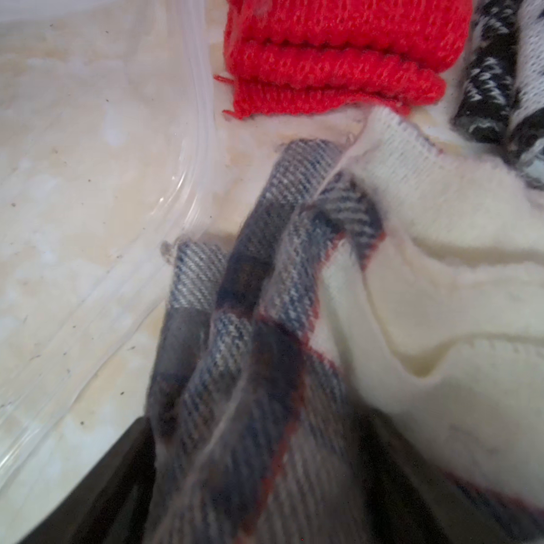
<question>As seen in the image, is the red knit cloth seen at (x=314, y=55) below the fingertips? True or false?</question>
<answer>False.</answer>
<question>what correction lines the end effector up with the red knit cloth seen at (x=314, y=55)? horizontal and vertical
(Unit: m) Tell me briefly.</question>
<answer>That's 0.028 metres to the right and 0.108 metres up.</answer>
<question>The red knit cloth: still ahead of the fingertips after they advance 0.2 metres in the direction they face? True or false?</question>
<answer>false</answer>
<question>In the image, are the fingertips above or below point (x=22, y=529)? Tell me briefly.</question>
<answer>The fingertips appear above point (x=22, y=529) in the image.</answer>
